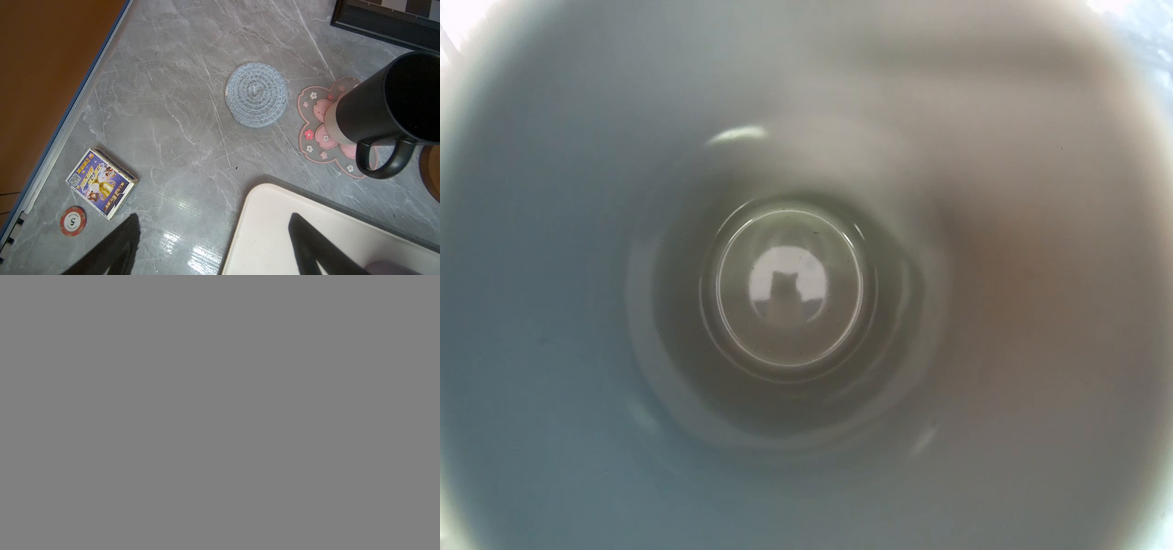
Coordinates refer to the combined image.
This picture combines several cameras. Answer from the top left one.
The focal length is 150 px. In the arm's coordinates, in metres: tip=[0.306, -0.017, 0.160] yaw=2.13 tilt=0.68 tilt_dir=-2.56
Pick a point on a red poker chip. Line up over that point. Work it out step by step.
Red poker chip: pixel (72, 221)
Where the gripper would land: (214, 191)
Error right in the image ~ -0.220 m
Error up in the image ~ -0.040 m
Image right, in the arm's axes = (cos(yaw), sin(yaw)) = (cos(2.13), sin(2.13)) = (-0.531, 0.848)
Image up, in the arm's axes = (-sin(yaw), cos(yaw)) = (-0.848, -0.531)
Move = error right * image right + error up * image up = -0.220 * (-0.531, 0.848) + (-0.040) * (-0.848, -0.531) = (0.151, -0.165) m
Goal = tip + move = (0.306, -0.017) + (0.151, -0.165) = (0.457, -0.182) m
Length of the move = sqrt(0.151**2 + (-0.165)**2) = 0.224 m
Lined up to begin with (within 0.02 m)? 0.224 >= 0.02, so no
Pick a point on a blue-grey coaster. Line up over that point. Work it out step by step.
Blue-grey coaster: pixel (257, 94)
Where the gripper would land: (214, 191)
Error right in the image ~ 0.072 m
Error up in the image ~ 0.146 m
Image right, in the arm's axes = (cos(yaw), sin(yaw)) = (cos(2.13), sin(2.13)) = (-0.531, 0.848)
Image up, in the arm's axes = (-sin(yaw), cos(yaw)) = (-0.848, -0.531)
Move = error right * image right + error up * image up = 0.072 * (-0.531, 0.848) + 0.146 * (-0.848, -0.531) = (-0.162, -0.016) m
Goal = tip + move = (0.306, -0.017) + (-0.162, -0.016) = (0.144, -0.033) m
Length of the move = sqrt((-0.162)**2 + (-0.016)**2) = 0.163 m
Lined up to begin with (within 0.02 m)? 0.163 >= 0.02, so no
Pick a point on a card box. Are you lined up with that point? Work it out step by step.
Card box: pixel (102, 184)
Where the gripper would land: (214, 191)
Error right in the image ~ -0.167 m
Error up in the image ~ 0.014 m
Image right, in the arm's axes = (cos(yaw), sin(yaw)) = (cos(2.13), sin(2.13)) = (-0.531, 0.848)
Image up, in the arm's axes = (-sin(yaw), cos(yaw)) = (-0.848, -0.531)
Move = error right * image right + error up * image up = -0.167 * (-0.531, 0.848) + 0.014 * (-0.848, -0.531) = (0.077, -0.149) m
Goal = tip + move = (0.306, -0.017) + (0.077, -0.149) = (0.383, -0.166) m
Length of the move = sqrt(0.077**2 + (-0.149)**2) = 0.168 m
Lined up (within 0.02 m)? 0.168 >= 0.02, so no
